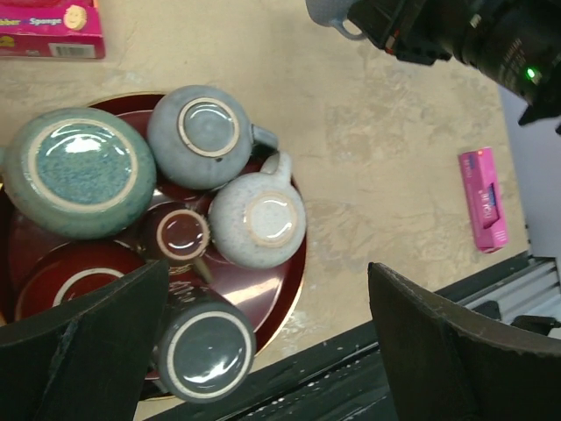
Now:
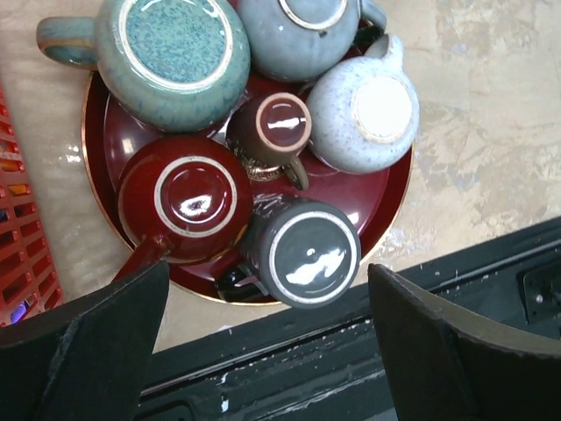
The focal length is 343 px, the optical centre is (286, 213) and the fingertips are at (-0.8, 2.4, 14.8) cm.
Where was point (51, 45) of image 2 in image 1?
out of view
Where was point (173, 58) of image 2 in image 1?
[80, 183]
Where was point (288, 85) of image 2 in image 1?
[195, 191]
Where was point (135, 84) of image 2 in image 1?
[41, 207]
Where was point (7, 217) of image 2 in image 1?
out of view
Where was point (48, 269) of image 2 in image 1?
out of view
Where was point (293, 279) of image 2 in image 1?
[191, 376]
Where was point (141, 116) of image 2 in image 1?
[47, 231]
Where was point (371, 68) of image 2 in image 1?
[261, 185]
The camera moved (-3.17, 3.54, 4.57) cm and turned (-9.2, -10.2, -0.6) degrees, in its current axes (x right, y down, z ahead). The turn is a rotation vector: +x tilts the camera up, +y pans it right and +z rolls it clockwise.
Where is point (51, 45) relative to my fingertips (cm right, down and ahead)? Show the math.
In image 1: out of view, so can't triangulate
Estimated depth ≈ 22.4 cm
Right of the camera ≈ -15.6 cm
Down from the camera ≈ -11.1 cm
From the fingertips = (right, down, depth) − fingertips = (-15.6, -11.1, 22.4) − (-0.8, 2.4, 14.8) = (-14.8, -13.5, 7.6) cm
Between the fingers? no
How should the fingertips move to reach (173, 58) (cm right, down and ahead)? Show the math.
In image 1: (80, 183)
Lens distortion: small
With the camera's turn undone = (80, 183) rotated by (9.2, 10.2, 0.6) degrees = (152, 129)
Shift in y = 129 − 58 = 71 px
Pixels from centre = 129 − 213 = -84 px
Depth = (focal length × move down − pixels from centre × move ahead) ÷ shift = (343 × 3.54 − (-84) × 4.57) ÷ 71 = (1214.22 − (-383.88)) ÷ 71 = 1598.1 ÷ 71 = 22.5 cm
Right of the camera = (x − centre x) × depth ÷ focal length = (173 − 286) × 22.5 ÷ 343 = -7.4 cm
Down from the camera = (y − centre y) × depth ÷ focal length = (58 − 213) × 22.5 ÷ 343 = -10.2 cm
From the fingertips = (right, down, depth) − fingertips = (-7.4, -10.2, 22.5) − (-0.8, 2.4, 14.8) = (-6.6, -12.6, 7.7) cm
Between the fingers? no
